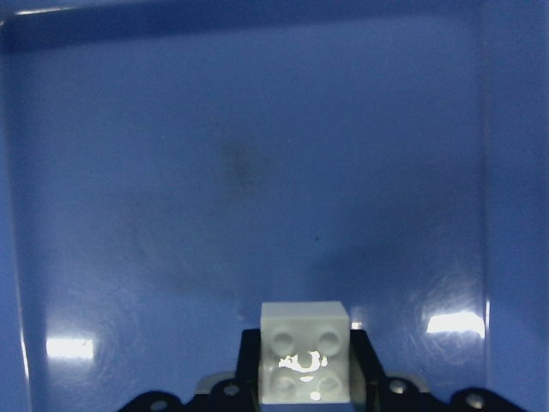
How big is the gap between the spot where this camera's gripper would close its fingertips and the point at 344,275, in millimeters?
37

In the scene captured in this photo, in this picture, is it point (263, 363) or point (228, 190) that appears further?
point (228, 190)

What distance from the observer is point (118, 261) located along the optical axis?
0.613ft

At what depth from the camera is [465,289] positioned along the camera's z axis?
17.4 centimetres

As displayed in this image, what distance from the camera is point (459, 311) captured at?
0.175m

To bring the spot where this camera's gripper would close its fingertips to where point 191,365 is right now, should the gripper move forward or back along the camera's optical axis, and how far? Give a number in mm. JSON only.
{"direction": "forward", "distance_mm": 28}

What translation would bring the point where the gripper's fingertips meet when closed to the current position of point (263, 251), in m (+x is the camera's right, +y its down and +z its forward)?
(-0.018, -0.037, 0.020)

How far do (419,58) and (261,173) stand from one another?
0.083 m

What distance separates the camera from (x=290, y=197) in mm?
178

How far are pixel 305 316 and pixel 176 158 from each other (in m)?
0.092

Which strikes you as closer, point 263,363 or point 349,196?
point 263,363

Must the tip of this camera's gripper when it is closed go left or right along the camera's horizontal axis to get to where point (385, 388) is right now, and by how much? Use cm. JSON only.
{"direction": "right", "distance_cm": 1.8}

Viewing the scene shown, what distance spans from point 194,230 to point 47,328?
88 millimetres

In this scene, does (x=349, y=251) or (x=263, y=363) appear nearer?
(x=263, y=363)

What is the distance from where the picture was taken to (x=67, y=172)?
0.608ft

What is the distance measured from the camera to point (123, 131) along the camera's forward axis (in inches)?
7.16

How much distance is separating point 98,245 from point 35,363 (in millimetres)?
67

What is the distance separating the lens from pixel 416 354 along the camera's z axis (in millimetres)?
178

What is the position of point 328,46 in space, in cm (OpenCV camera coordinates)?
(2.2, -6.9, 17.1)

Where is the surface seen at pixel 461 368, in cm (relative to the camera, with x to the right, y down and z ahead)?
(8.2, 7.2, 17.7)

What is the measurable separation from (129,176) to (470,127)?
0.151 metres

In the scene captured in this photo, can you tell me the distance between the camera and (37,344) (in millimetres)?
193

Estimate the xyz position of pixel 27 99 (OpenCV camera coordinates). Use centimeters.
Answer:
(-11.6, -5.0, 18.4)

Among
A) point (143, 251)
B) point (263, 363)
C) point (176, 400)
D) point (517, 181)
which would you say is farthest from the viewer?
point (143, 251)

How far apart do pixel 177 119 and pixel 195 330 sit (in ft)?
0.321

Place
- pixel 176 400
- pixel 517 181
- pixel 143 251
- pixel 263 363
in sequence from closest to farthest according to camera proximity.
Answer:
pixel 176 400 < pixel 263 363 < pixel 517 181 < pixel 143 251

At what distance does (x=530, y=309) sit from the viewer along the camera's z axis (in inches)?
6.71
